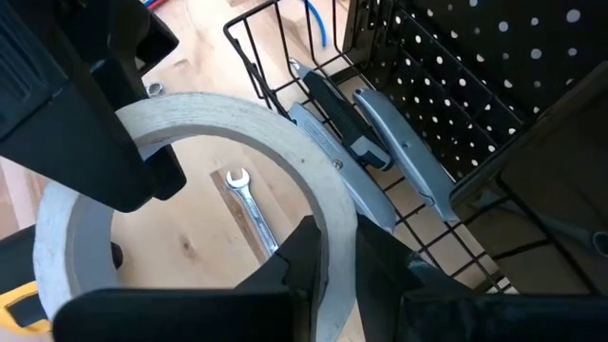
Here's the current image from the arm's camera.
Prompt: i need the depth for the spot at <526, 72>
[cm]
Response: 19.0 centimetres from the camera.

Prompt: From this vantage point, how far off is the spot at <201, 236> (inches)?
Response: The camera is 11.5 inches from the spot at <201, 236>.

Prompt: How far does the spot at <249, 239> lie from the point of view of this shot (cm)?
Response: 29.2 centimetres.

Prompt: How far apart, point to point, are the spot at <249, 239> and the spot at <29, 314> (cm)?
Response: About 16.1 centimetres apart.

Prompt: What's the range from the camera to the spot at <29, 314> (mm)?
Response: Roughly 204 millimetres from the viewpoint.

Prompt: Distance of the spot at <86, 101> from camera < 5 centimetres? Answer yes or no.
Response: no

